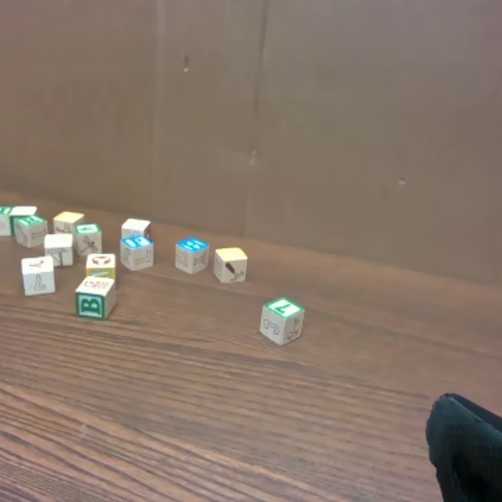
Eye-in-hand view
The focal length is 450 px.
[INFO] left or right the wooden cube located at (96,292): left
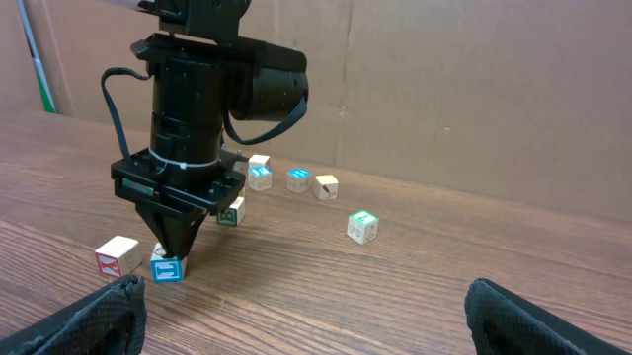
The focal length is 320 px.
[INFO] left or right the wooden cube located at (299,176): left
